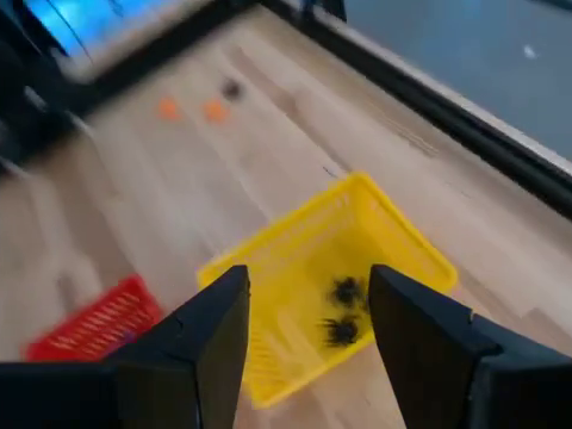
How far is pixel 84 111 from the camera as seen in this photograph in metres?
0.537

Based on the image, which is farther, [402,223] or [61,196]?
[61,196]

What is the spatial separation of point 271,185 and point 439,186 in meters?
0.159

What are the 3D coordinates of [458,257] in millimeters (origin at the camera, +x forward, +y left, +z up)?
(305, -135, -34)

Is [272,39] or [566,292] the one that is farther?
[272,39]

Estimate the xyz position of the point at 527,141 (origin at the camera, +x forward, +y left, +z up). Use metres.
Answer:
(0.326, -0.203, 0.062)

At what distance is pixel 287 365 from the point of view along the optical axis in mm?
295

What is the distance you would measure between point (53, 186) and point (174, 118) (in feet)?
0.593

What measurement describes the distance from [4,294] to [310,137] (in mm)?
378

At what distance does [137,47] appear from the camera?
1.902ft

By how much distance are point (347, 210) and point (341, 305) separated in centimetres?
7.7

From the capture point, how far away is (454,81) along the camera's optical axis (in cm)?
151.4

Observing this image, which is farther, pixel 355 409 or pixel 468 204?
pixel 468 204

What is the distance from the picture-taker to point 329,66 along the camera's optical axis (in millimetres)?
461

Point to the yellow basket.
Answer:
(305, 286)

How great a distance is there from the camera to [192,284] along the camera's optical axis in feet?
1.176

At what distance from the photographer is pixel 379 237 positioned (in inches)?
12.79

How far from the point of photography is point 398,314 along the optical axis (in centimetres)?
8.5
